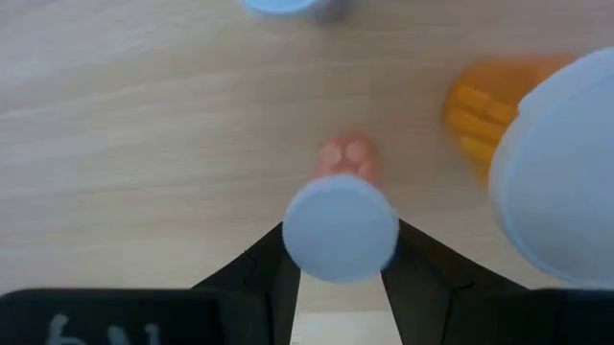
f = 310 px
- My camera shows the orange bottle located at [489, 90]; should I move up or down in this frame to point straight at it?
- Up
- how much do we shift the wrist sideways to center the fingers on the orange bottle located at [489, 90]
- 5.2 cm to the right
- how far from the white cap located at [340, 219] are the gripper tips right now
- 3.9 cm
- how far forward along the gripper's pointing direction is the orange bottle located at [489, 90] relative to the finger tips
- 1.2 cm
